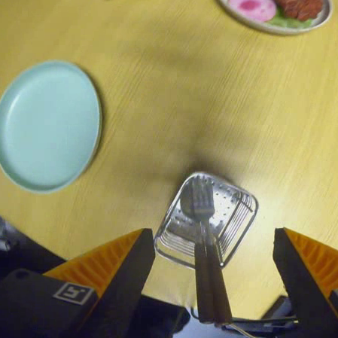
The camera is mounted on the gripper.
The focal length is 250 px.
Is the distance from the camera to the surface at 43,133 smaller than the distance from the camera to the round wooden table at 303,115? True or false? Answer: false
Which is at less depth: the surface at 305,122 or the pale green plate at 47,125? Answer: the surface at 305,122
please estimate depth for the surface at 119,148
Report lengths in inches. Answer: 13.2 inches
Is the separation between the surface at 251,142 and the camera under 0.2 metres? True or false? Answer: false
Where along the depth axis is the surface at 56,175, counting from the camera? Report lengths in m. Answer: 0.351 metres
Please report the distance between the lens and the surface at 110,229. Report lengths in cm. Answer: 33.9 centimetres
